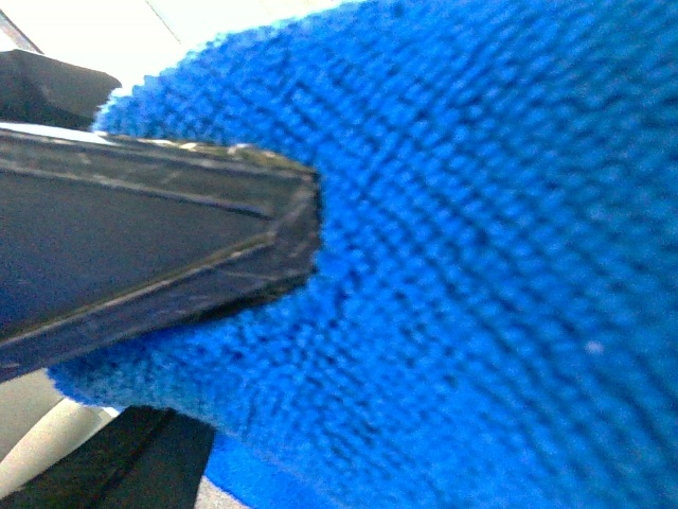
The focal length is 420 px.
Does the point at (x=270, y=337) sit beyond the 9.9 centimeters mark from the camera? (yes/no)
no

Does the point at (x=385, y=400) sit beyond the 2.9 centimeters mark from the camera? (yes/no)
yes

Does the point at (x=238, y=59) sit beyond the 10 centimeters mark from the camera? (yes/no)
no

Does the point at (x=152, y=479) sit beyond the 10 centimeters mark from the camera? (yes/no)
no

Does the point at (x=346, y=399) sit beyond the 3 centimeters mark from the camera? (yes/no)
yes

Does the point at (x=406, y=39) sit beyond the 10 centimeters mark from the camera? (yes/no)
no

